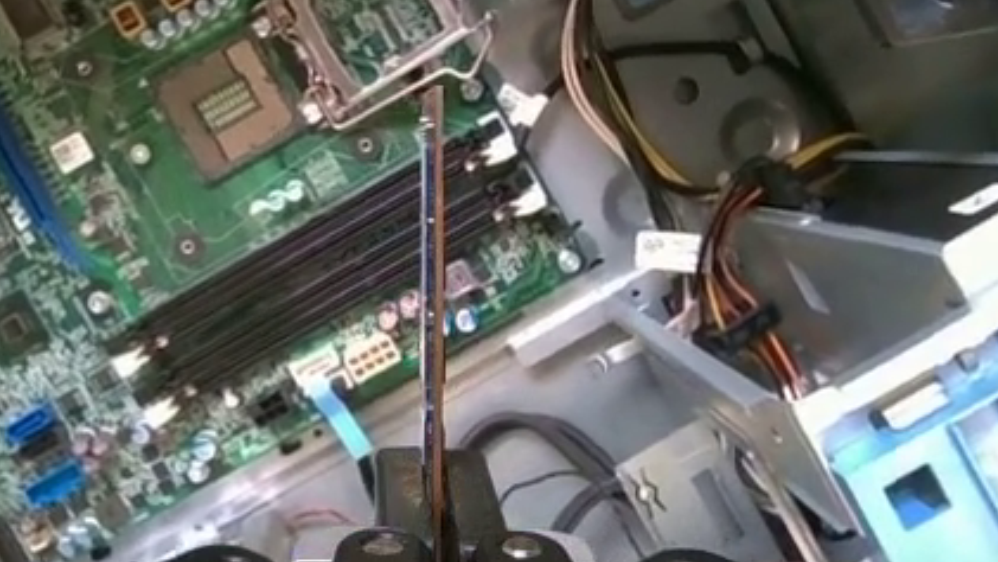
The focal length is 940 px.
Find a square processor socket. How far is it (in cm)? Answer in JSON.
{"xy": [226, 103], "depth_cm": 34.0}
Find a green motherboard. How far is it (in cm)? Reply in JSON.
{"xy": [145, 250], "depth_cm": 34.4}
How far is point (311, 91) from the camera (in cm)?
33.7
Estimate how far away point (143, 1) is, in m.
0.34
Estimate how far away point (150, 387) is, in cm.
33.0
